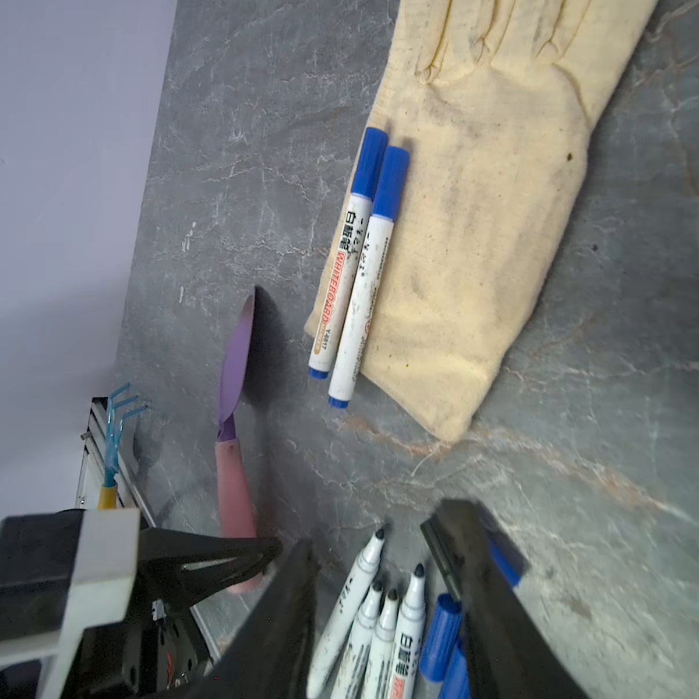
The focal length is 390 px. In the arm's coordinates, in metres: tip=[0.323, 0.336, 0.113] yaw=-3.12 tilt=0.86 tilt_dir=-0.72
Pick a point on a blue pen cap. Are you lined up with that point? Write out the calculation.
Blue pen cap: pixel (437, 646)
Going straight down, the gripper lands at: (533, 474)
Error right in the image: about -0.043 m
Error up in the image: about -0.078 m
Image right, in the arm's axes = (cos(yaw), sin(yaw)) = (cos(-3.12), sin(-3.12)) = (-1.000, -0.022)
Image up, in the arm's axes = (-sin(yaw), cos(yaw)) = (0.022, -1.000)
Move = error right * image right + error up * image up = -0.043 * (-1.000, -0.022) + (-0.078) * (0.022, -1.000) = (0.041, 0.079) m
Goal = tip + move = (0.323, 0.336) + (0.041, 0.079) = (0.364, 0.415) m
Length of the move = sqrt(0.041^2 + 0.079^2) = 0.089 m
Lined up (within 0.02 m)? 0.089 >= 0.02, so no
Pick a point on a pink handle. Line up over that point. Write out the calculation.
Pink handle: pixel (235, 503)
Going straight down, the gripper lands at: (533, 474)
Error right in the image: about -0.207 m
Error up in the image: about -0.048 m
Image right, in the arm's axes = (cos(yaw), sin(yaw)) = (cos(-3.12), sin(-3.12)) = (-1.000, -0.022)
Image up, in the arm's axes = (-sin(yaw), cos(yaw)) = (0.022, -1.000)
Move = error right * image right + error up * image up = -0.207 * (-1.000, -0.022) + (-0.048) * (0.022, -1.000) = (0.206, 0.053) m
Goal = tip + move = (0.323, 0.336) + (0.206, 0.053) = (0.529, 0.389) m
Length of the move = sqrt(0.206^2 + 0.053^2) = 0.213 m
Lined up before moving (within 0.02 m)? 0.213 >= 0.02, so no
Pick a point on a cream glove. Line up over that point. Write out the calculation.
Cream glove: pixel (503, 74)
Going straight down, the gripper lands at: (533, 474)
Error right in the image: about -0.005 m
Error up in the image: about 0.168 m
Image right, in the arm's axes = (cos(yaw), sin(yaw)) = (cos(-3.12), sin(-3.12)) = (-1.000, -0.022)
Image up, in the arm's axes = (-sin(yaw), cos(yaw)) = (0.022, -1.000)
Move = error right * image right + error up * image up = -0.005 * (-1.000, -0.022) + 0.168 * (0.022, -1.000) = (0.009, -0.168) m
Goal = tip + move = (0.323, 0.336) + (0.009, -0.168) = (0.332, 0.168) m
Length of the move = sqrt(0.009^2 + (-0.168)^2) = 0.168 m
Lined up before moving (within 0.02 m)? 0.168 >= 0.02, so no
